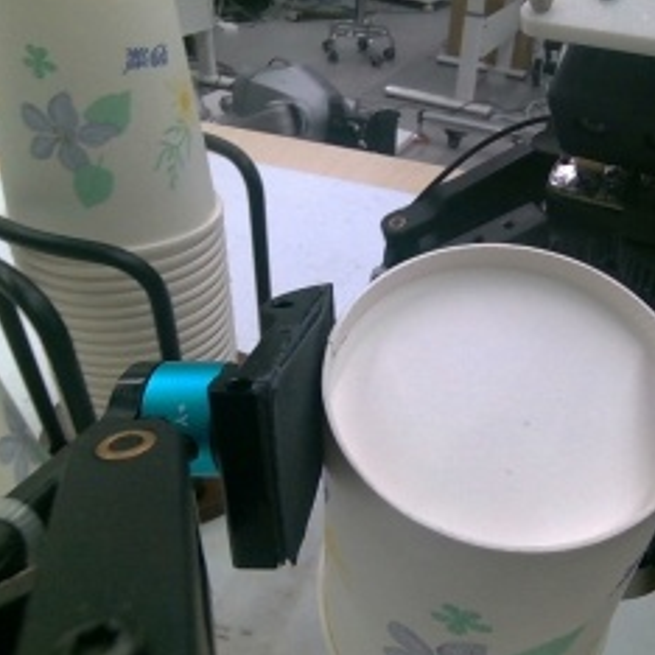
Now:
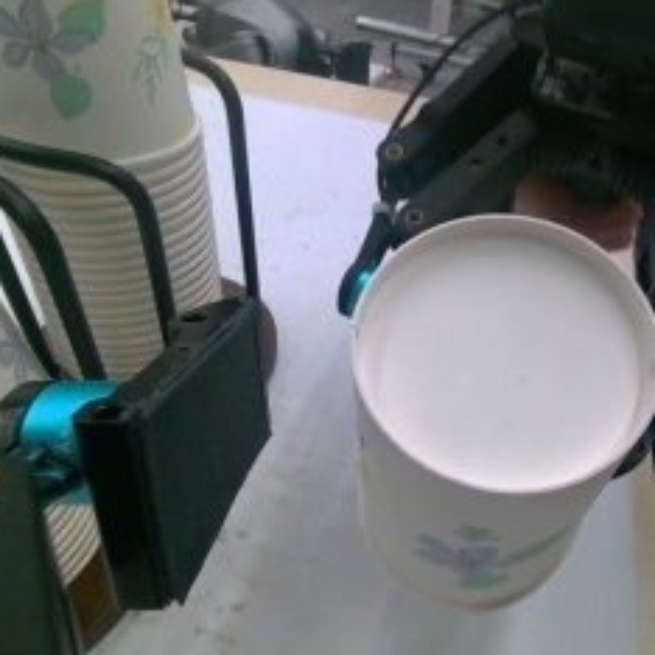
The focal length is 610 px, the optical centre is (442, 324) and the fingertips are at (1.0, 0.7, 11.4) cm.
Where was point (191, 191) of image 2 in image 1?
[208, 274]
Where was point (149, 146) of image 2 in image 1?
[167, 232]
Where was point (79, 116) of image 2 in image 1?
[100, 204]
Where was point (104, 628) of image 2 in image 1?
out of view
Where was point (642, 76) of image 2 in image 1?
[649, 167]
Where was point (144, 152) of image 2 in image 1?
[161, 238]
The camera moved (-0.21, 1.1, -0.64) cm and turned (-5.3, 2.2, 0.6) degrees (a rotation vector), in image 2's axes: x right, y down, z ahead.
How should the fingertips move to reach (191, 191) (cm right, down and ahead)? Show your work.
In image 1: (208, 274)
Lens distortion: small
With the camera's turn undone = (208, 274) rotated by (5.3, -2.2, -0.6) degrees = (177, 218)
Disparity in y = 218 - 191 = 27 px
Pixels from centre = 218 - 324 = -106 px
Depth = (focal length * move down - pixels from centre * move ahead) / disparity = (610 * 1.1 - (-106) * (-0.64)) / 27 = (671 - 67.84) / 27 = 603.16 / 27 = 22.3 cm
Right of the camera = (x - centre x) * depth / focal length = (191 - 442) * 22.3 / 610 = -9.2 cm
Down from the camera = (y - centre y) * depth / focal length = (191 - 324) * 22.3 / 610 = -4.9 cm
Offset = (right, down, depth) - fingertips = (-9.2, -4.9, 22.3) - (1.0, 0.7, 11.4) = (-10.2, -5.6, 10.9) cm
Between the fingers? no
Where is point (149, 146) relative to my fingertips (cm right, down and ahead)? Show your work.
In image 1: (167, 232)
Lens distortion: small
With the camera's turn undone = (167, 232) rotated by (5.3, -2.2, -0.6) degrees = (132, 174)
Disparity in y = 174 - 146 = 28 px
Pixels from centre = 174 - 324 = -150 px
Depth = (focal length * move down - pixels from centre * move ahead) / disparity = (610 * 1.1 - (-150) * (-0.64)) / 28 = (671 - 96) / 28 = 575 / 28 = 20.5 cm
Right of the camera = (x - centre x) * depth / focal length = (149 - 442) * 20.5 / 610 = -9.8 cm
Down from the camera = (y - centre y) * depth / focal length = (146 - 324) * 20.5 / 610 = -6.0 cm
Offset = (right, down, depth) - fingertips = (-9.8, -6.0, 20.5) - (1.0, 0.7, 11.4) = (-10.8, -6.7, 9.1) cm
Between the fingers? no
